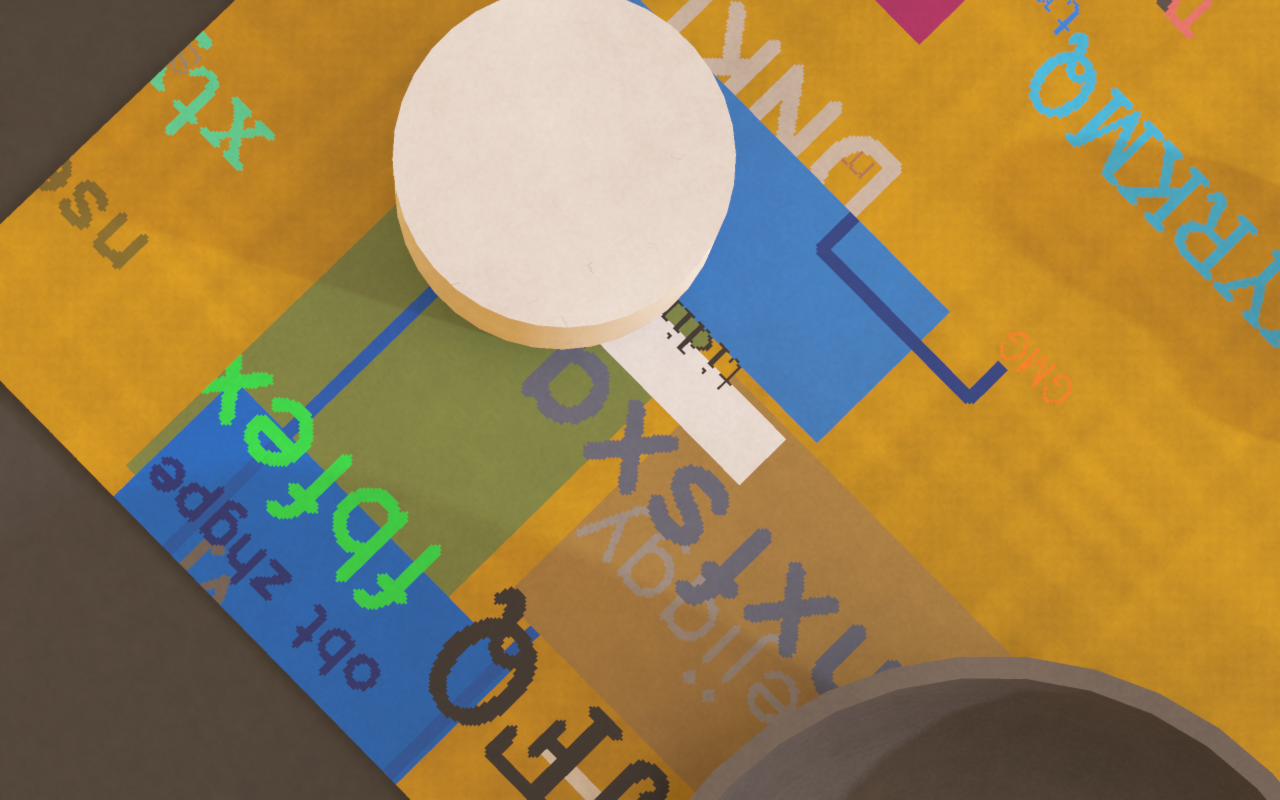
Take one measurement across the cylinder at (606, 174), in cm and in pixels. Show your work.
Actual size: about 4.8 cm
Opposite edges: (394, 174), (734, 174)
Size in the image = 734 - 394 = 340 px
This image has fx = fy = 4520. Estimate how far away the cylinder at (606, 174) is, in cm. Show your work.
Distance = focal length * actual size / size in the image = 4520 * 4.8 / 340 = 63.8 cm
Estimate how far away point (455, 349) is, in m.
0.663
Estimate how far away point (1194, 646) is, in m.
0.663
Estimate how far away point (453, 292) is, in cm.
64.3
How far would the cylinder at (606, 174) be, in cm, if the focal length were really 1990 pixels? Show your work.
Distance = focal length * actual size / size in the image = 1990 * 4.8 / 340 = 28.1 cm
